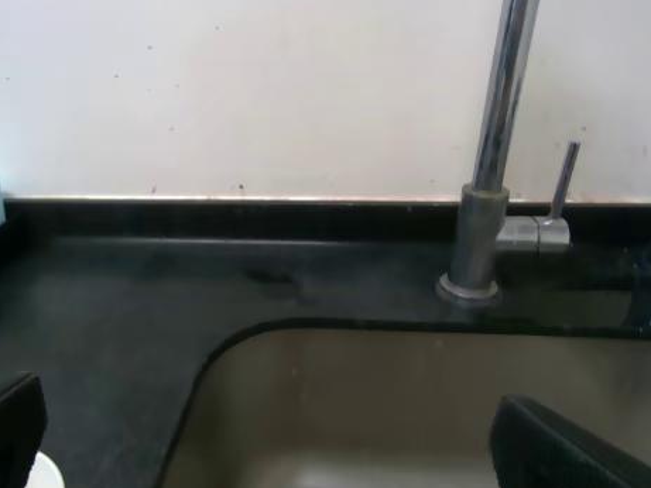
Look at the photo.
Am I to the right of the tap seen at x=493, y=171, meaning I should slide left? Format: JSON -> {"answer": false}
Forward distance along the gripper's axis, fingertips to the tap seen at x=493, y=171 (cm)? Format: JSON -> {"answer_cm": 31.1}
